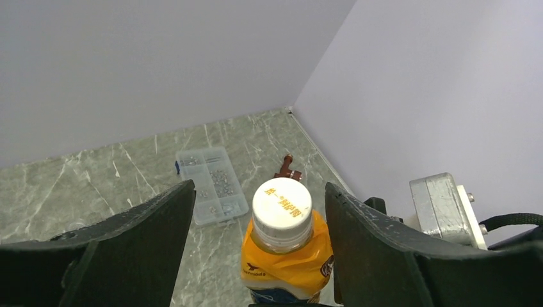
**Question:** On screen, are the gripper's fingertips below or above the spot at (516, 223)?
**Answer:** The gripper's fingertips appear above the spot at (516, 223) in the 2D image.

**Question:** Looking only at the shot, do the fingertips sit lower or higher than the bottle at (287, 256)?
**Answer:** In the shot, the fingertips appear higher than the bottle at (287, 256).

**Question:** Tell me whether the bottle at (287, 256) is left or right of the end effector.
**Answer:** Right, as far as I can tell.

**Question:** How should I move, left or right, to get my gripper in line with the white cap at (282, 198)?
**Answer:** Pretty sure it's right.

